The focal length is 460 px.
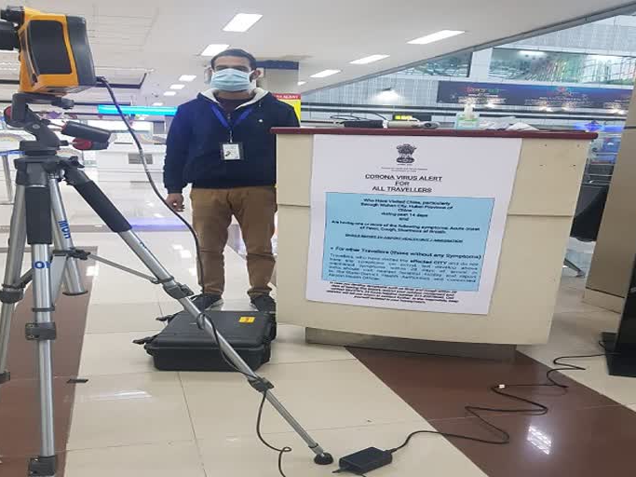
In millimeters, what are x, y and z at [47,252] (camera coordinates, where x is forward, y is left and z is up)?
(1056, 612, -31)

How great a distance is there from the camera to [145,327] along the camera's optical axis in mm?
2375

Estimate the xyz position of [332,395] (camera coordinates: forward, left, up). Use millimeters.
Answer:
(1751, -57, -594)

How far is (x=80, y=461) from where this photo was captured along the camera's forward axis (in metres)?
1.33

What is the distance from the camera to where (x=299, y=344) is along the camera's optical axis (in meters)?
2.22

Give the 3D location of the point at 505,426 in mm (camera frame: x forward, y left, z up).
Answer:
(1582, -643, -644)

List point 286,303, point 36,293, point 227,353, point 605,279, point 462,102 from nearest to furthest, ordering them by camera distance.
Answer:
point 36,293
point 227,353
point 286,303
point 605,279
point 462,102

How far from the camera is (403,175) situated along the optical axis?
194 cm

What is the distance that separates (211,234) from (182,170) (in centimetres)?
38

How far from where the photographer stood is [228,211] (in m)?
2.49

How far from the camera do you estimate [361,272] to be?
206 centimetres

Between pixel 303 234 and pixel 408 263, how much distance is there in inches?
19.0

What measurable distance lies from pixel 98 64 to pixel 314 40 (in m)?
5.71

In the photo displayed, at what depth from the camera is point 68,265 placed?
1.30 m

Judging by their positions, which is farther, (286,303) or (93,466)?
(286,303)

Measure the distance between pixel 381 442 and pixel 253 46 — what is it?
29.4 ft

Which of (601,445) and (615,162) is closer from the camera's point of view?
(601,445)

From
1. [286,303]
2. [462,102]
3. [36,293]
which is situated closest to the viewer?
[36,293]

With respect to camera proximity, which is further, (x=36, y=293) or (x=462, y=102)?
(x=462, y=102)

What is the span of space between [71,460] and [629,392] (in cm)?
203

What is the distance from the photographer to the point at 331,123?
2.45 meters

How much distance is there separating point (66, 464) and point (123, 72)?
13108mm

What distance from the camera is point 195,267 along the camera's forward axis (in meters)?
3.53
